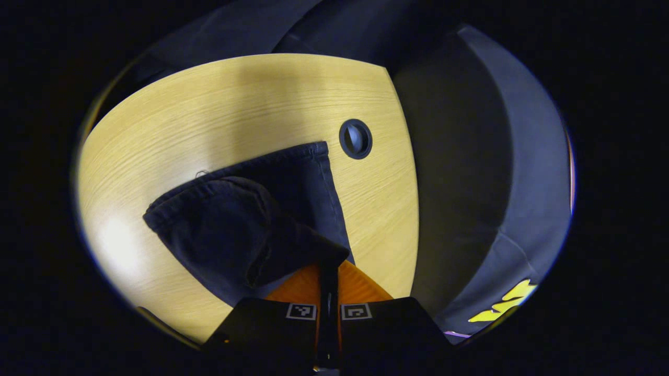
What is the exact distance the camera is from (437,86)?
0.567ft

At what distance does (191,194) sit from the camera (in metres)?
0.103

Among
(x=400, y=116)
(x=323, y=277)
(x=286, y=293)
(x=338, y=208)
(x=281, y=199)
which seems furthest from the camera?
(x=400, y=116)

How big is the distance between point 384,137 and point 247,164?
20.8 centimetres

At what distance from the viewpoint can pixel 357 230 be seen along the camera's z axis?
0.236 metres

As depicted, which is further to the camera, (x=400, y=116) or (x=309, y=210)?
(x=400, y=116)

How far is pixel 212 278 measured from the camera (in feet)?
0.362

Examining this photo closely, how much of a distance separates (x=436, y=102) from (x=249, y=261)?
0.347 m

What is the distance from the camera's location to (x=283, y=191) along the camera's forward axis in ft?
0.504

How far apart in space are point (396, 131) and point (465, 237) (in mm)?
267

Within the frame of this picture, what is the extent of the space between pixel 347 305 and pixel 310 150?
153 mm

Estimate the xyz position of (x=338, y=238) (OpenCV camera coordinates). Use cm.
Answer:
(0.7, 7.0, 20.8)

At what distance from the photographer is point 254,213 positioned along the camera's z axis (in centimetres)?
13.6

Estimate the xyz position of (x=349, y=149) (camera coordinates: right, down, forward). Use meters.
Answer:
(0.021, -0.061, 0.207)

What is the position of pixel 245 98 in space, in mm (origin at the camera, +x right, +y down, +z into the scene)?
(-85, -103, 122)

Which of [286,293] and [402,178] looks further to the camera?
[402,178]

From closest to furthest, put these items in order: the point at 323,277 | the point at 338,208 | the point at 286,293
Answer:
the point at 286,293 < the point at 323,277 < the point at 338,208

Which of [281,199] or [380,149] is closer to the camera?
[281,199]

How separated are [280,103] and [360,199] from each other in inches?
6.75

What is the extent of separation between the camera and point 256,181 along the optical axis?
0.136 metres

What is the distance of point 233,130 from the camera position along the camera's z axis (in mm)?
124

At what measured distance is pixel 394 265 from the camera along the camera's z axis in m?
0.335

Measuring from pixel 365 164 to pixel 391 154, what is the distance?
0.070 metres
